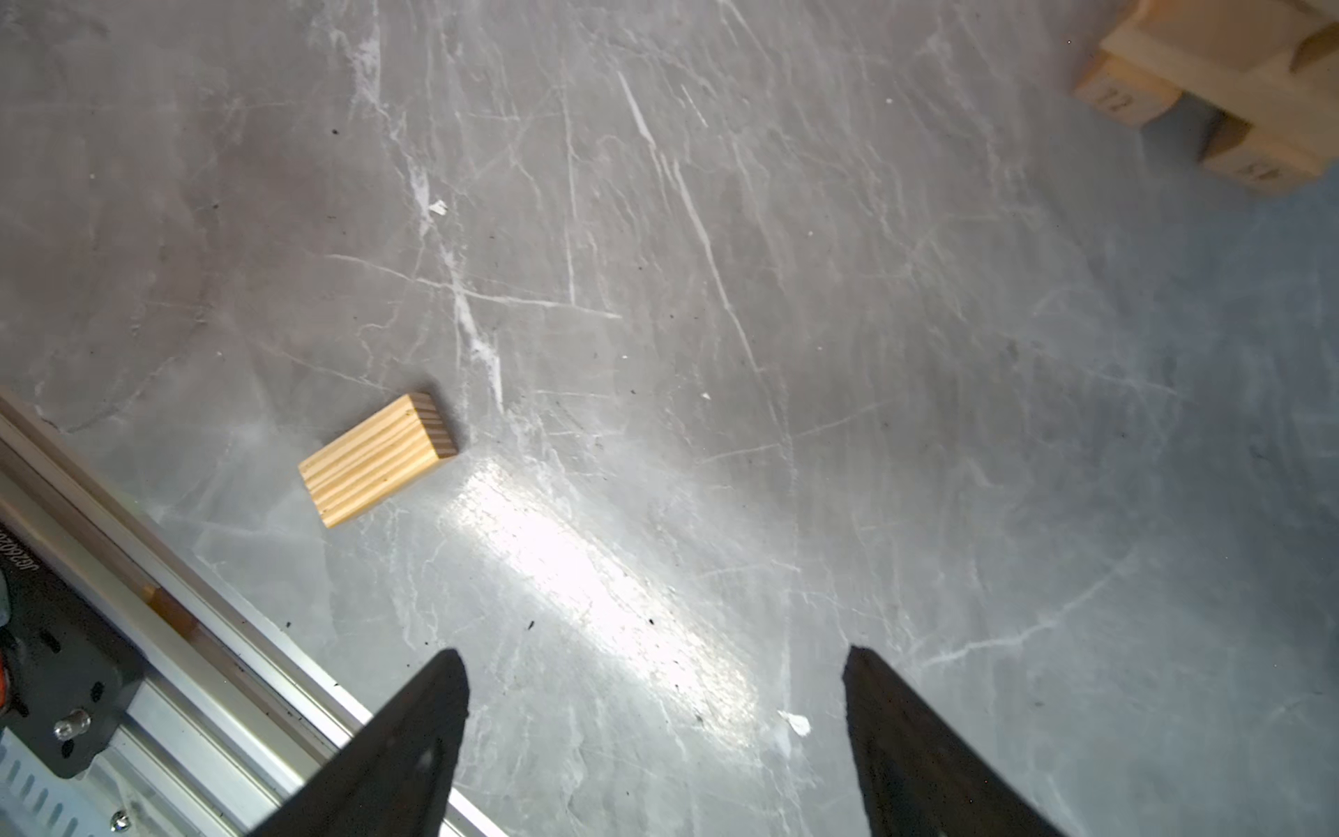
Input: How long is the grooved wood block near (x=392, y=448) please?
A. 6.3 centimeters
B. 4.1 centimeters
Output: A. 6.3 centimeters
Input: What's the actual width across the grooved wood block near (x=392, y=448)?
A. 1.1 centimeters
B. 3.0 centimeters
C. 0.7 centimeters
D. 1.8 centimeters
Output: B. 3.0 centimeters
Input: How far back from the lens is the grooved wood block near (x=392, y=448)?
A. 13.6 centimeters
B. 38.7 centimeters
C. 19.3 centimeters
D. 27.3 centimeters
Output: C. 19.3 centimeters
